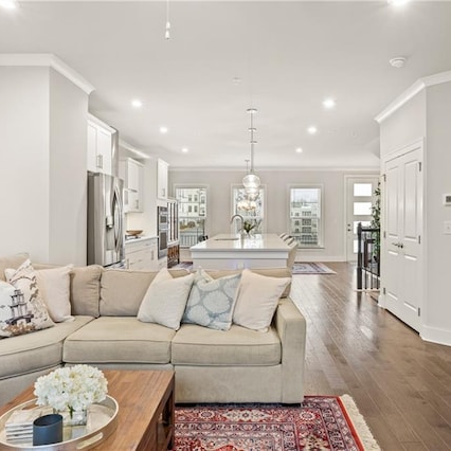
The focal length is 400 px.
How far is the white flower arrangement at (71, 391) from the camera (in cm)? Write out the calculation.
Opposite edges: (33, 394), (107, 384)
True size ≈ 29.1 cm
Size in pixels = √((107 − 33)² + (394 − 384)²) = 75 px
Distance from the camera = focal length × true size ÷ size in pixels = 400 × 29.1 ÷ 75 = 155.2 cm
